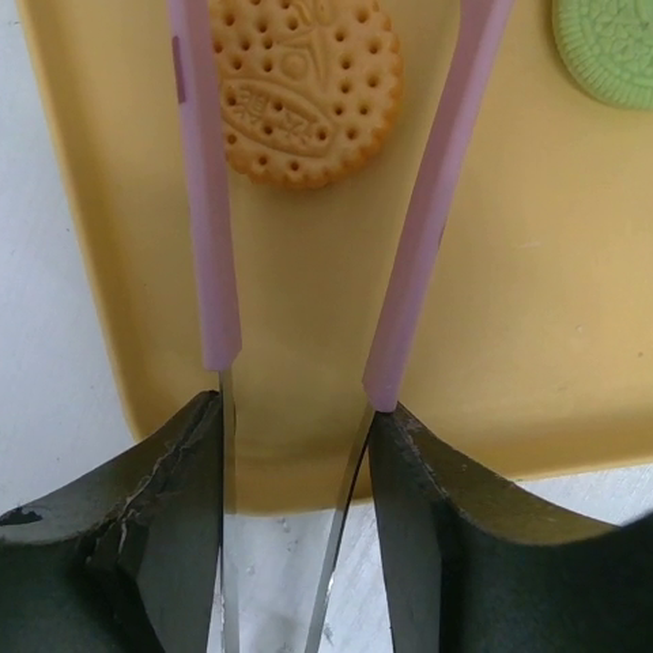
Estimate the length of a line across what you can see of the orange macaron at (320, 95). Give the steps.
Actual size ~ 4.0 cm
Edge pixels: (221, 95), (402, 95)
Apparent size = 402 - 221 = 181 px
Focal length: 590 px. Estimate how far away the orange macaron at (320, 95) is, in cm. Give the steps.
Depth = focal length * actual size / apparent size = 590 * 4.0 / 181 = 13.0 cm
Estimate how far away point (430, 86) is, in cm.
13.6
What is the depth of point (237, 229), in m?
0.147
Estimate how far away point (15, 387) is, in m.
0.164
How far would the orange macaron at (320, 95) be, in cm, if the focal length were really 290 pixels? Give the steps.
Depth = focal length * actual size / apparent size = 290 * 4.0 / 181 = 6.4 cm
